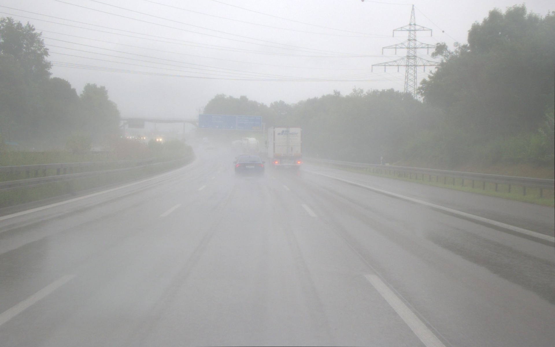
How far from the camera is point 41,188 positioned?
30.9 m

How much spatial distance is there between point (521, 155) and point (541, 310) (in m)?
44.3

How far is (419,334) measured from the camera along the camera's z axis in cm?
838

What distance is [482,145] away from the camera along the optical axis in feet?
212

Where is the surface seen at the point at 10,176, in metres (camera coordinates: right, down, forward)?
(-7.52, 0.17, 28.10)

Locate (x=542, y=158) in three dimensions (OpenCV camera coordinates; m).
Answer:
(13.18, -0.59, 48.87)

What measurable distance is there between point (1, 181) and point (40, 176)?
478 centimetres

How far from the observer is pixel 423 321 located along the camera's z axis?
29.2 feet

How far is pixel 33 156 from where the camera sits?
3563 centimetres

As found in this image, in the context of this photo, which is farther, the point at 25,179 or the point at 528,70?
the point at 528,70

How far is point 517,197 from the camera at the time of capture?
112ft

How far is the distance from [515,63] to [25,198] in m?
35.7

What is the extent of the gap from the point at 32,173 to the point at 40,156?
494 centimetres

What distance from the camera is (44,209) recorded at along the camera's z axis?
26.5m

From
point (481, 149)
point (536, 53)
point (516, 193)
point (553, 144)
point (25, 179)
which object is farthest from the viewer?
point (481, 149)

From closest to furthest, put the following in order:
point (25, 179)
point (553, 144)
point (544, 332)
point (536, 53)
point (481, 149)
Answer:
point (544, 332), point (25, 179), point (553, 144), point (536, 53), point (481, 149)

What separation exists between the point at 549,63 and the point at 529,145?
6.10 m

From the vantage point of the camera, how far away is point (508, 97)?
213 ft

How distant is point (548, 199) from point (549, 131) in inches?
556

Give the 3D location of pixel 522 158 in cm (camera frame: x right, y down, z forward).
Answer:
(1334, -64, 5355)

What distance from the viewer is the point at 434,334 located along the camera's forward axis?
27.8 ft

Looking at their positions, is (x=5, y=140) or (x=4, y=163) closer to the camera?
(x=4, y=163)

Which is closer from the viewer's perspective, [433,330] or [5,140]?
[433,330]
